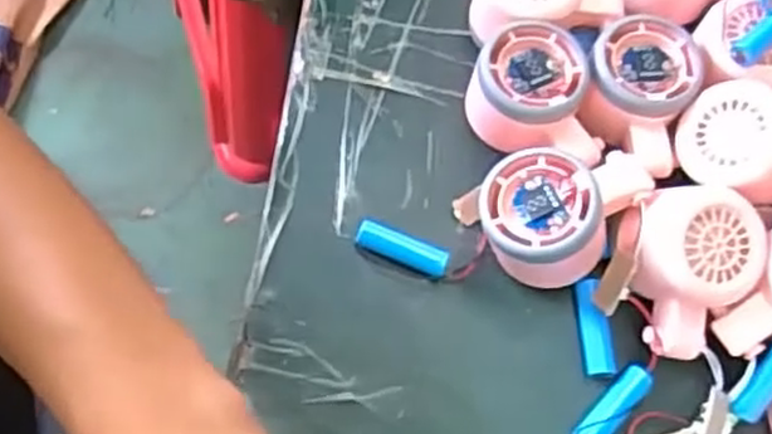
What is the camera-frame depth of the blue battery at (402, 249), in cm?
45.6
